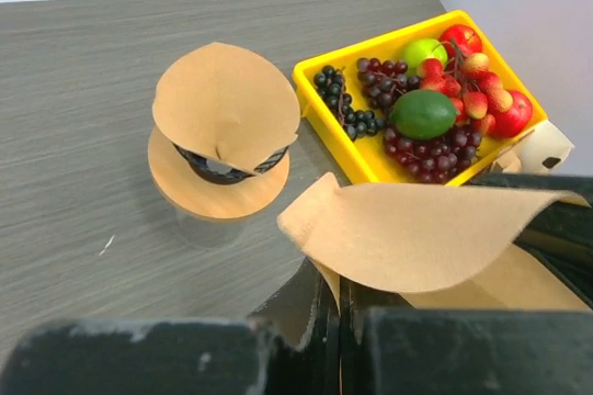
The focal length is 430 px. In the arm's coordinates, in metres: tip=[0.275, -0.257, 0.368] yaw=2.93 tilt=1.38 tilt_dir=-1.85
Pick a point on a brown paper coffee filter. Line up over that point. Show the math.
Brown paper coffee filter: pixel (226, 105)
Spot straight below the gripper: (337, 249)
Gap right in the image ≈ -0.038 m
Gap up in the image ≈ 0.182 m
Image right, in the arm's axes = (cos(yaw), sin(yaw)) = (cos(2.93), sin(2.93)) = (-0.978, 0.210)
Image up, in the arm's axes = (-sin(yaw), cos(yaw)) = (-0.210, -0.978)
Move = gap right × image right + gap up × image up = -0.038 × (-0.978, 0.210) + 0.182 × (-0.210, -0.978) = (-0.001, -0.186) m
New position = tip + move = (0.275, -0.257) + (-0.001, -0.186) = (0.274, -0.443) m
Distance to move = √((-0.001)² + (-0.186)²) = 0.186 m
Lined up before the move (within 0.02 m)? 0.186 ≥ 0.02, so no
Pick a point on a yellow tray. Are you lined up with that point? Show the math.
Yellow tray: pixel (362, 160)
Spot straight below the gripper: (337, 249)
Gap right in the image ≈ 0.135 m
Gap up in the image ≈ 0.235 m
Image right, in the arm's axes = (cos(yaw), sin(yaw)) = (cos(2.93), sin(2.93)) = (-0.978, 0.210)
Image up, in the arm's axes = (-sin(yaw), cos(yaw)) = (-0.210, -0.978)
Move = gap right × image right + gap up × image up = 0.135 × (-0.978, 0.210) + 0.235 × (-0.210, -0.978) = (-0.181, -0.201) m
New position = tip + move = (0.275, -0.257) + (-0.181, -0.201) = (0.094, -0.458) m
Distance to move = √((-0.181)² + (-0.201)²) = 0.270 m
Lined up (within 0.02 m)? 0.270 ≥ 0.02, so no
